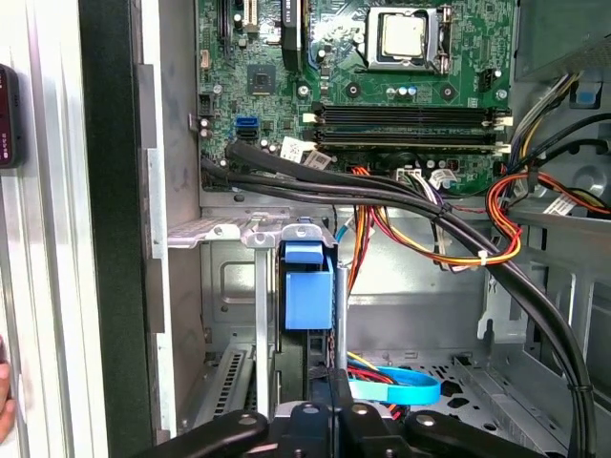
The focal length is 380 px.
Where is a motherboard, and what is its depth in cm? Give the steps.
Pixel: (391, 85)
Edge pixels: (199, 96), (508, 96)
Span in the image = 508 - 199 = 309 px
Physical span ≈ 24.2 cm
Depth = focal length * physical span / span in the image = 380 * 24.2 / 309 = 29.8 cm
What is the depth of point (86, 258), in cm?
31.8
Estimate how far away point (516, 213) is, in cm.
28.1
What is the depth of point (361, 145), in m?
0.281
